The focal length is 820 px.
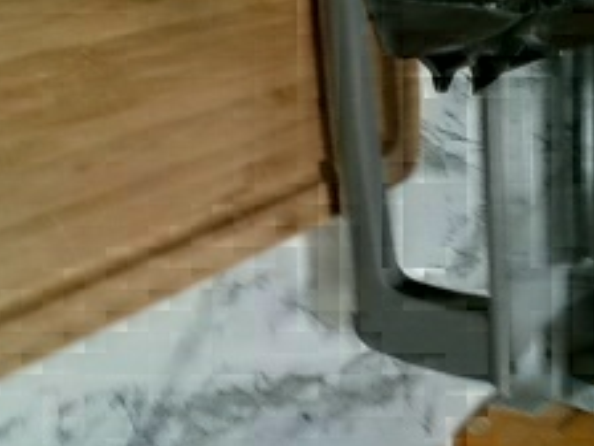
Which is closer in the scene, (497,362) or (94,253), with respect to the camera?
(94,253)

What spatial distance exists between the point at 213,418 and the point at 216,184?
0.092 metres

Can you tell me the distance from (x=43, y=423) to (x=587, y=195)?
0.994ft

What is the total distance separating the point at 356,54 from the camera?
29.6 centimetres

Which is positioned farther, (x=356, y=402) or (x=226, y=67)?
(x=356, y=402)

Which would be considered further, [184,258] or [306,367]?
[306,367]

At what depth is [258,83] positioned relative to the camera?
29.1 cm

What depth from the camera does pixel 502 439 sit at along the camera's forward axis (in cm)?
39.5

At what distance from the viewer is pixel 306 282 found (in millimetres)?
337

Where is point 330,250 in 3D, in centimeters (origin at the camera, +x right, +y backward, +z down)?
(1.4, -34.5, 1.2)

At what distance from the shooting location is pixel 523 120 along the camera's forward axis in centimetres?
43.0

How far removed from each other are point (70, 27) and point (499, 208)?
6.11 inches

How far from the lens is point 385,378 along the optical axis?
1.229 ft

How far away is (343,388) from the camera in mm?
356

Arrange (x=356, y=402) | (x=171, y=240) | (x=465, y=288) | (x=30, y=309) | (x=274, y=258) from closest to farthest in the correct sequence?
(x=30, y=309)
(x=171, y=240)
(x=274, y=258)
(x=356, y=402)
(x=465, y=288)

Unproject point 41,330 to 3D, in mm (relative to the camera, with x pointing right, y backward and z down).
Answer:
(-76, -246, 32)

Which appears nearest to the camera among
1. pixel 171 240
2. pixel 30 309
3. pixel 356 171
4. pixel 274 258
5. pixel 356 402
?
pixel 30 309

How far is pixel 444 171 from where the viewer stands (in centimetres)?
39.1

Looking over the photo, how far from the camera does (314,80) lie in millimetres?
307

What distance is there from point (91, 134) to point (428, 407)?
22.4 cm

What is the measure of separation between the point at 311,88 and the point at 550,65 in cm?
19.1

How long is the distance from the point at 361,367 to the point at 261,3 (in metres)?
0.165

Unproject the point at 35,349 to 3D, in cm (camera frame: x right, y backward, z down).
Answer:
(-7.7, -24.5, 3.7)
